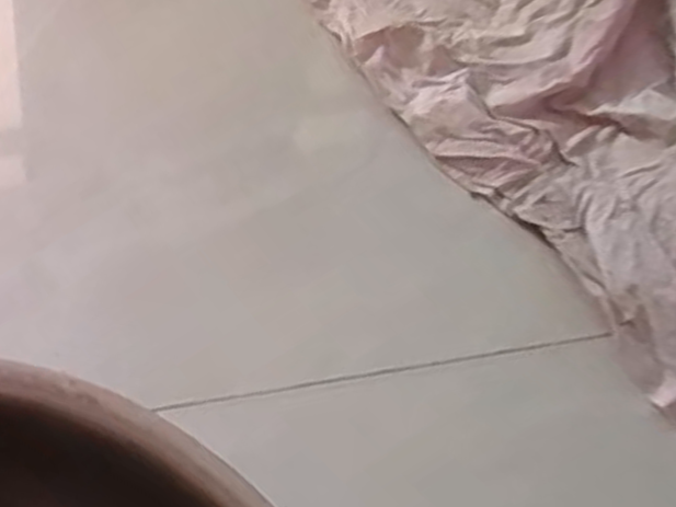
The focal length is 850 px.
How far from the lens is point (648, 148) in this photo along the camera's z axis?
2.193 feet

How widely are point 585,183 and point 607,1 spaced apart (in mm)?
136

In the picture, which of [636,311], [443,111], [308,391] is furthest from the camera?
[443,111]

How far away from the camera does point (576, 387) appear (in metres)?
0.57

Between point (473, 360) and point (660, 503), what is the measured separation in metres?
0.12

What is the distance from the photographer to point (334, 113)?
0.64 metres

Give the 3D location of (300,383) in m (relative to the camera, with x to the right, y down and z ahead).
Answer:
(-0.026, 0.077, 0.524)

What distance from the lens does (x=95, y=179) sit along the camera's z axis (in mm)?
558

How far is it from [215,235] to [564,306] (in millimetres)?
220

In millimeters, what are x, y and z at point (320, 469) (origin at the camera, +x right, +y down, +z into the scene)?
(-15, 123, 513)

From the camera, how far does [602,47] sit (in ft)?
2.24

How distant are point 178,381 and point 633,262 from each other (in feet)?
1.00

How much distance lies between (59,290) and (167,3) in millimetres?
288

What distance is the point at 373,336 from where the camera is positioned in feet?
1.80

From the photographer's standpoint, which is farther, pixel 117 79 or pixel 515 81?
pixel 515 81

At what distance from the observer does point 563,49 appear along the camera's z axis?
2.264ft

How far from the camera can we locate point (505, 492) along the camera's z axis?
526 mm

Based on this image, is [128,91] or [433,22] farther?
[433,22]

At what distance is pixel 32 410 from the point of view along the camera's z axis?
14.25 inches

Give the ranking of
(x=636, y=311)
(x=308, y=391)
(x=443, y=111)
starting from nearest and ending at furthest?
(x=308, y=391), (x=636, y=311), (x=443, y=111)

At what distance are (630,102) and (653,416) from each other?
23.2cm

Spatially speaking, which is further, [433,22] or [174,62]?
[433,22]

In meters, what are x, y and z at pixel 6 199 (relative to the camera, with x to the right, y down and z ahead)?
(-0.216, -0.034, 0.525)
